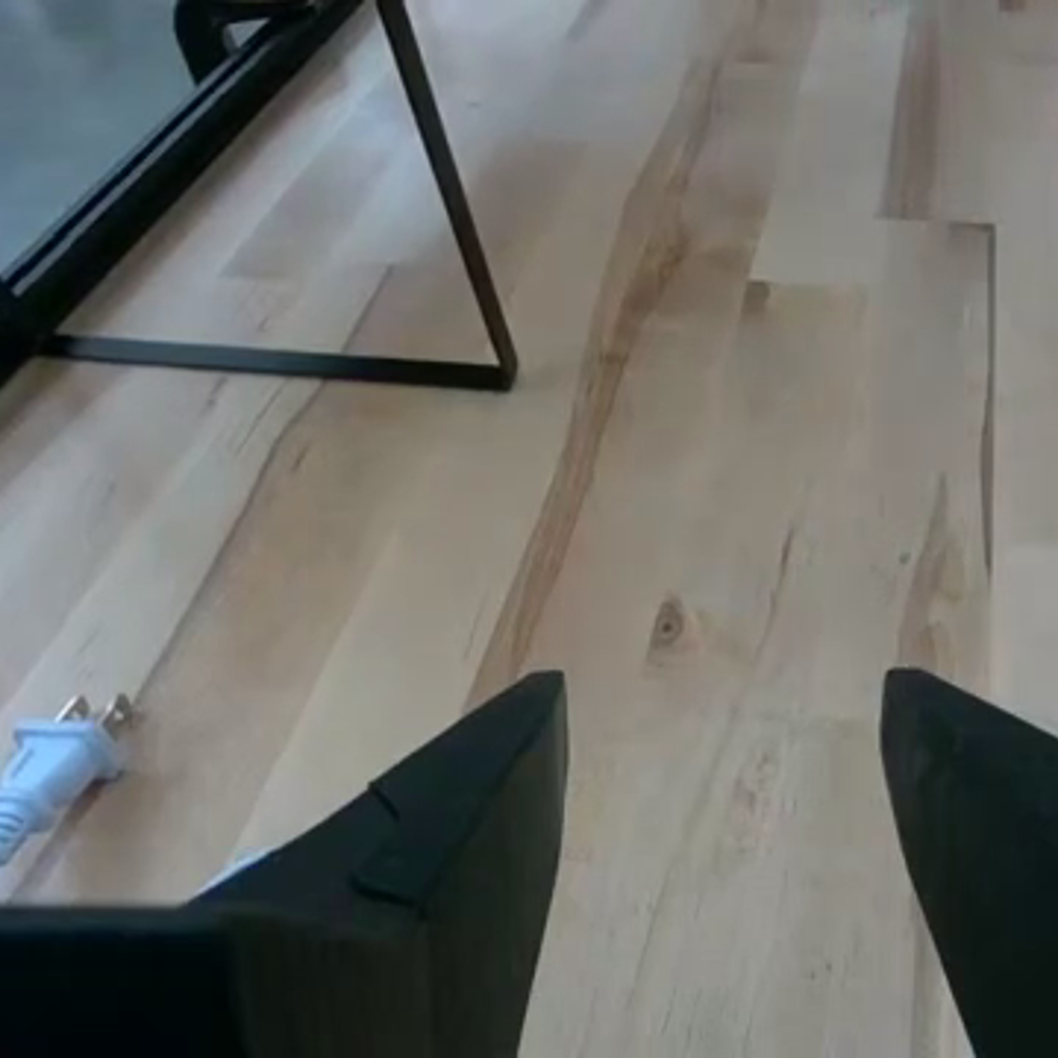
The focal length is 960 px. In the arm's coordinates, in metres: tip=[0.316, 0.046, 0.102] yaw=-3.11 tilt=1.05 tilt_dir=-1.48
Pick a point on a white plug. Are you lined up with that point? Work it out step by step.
White plug: pixel (69, 753)
Going straight down, the gripper lands at: (754, 986)
Error right in the image ≈ -0.164 m
Error up in the image ≈ 0.053 m
Image right, in the arm's axes = (cos(yaw), sin(yaw)) = (cos(-3.11), sin(-3.11)) = (-1.000, -0.032)
Image up, in the arm's axes = (-sin(yaw), cos(yaw)) = (0.032, -1.000)
Move = error right × image right + error up × image up = -0.164 × (-1.000, -0.032) + 0.053 × (0.032, -1.000) = (0.166, -0.048) m
New position = tip + move = (0.316, 0.046) + (0.166, -0.048) = (0.482, -0.002) m
Distance to move = √(0.166² + (-0.048)²) = 0.173 m
Lined up (within 0.02 m)? 0.173 ≥ 0.02, so no
